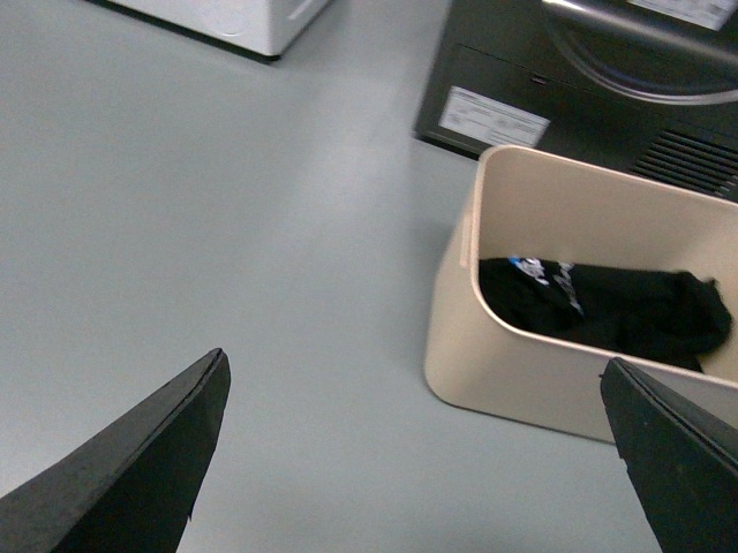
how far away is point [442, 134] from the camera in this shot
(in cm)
88.2 cm.
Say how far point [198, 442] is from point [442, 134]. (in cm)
87.4 cm.
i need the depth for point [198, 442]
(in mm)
86 mm.
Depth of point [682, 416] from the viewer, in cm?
7.9 cm.
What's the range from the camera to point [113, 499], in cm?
6.3 cm.
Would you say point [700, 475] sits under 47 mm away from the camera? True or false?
False.
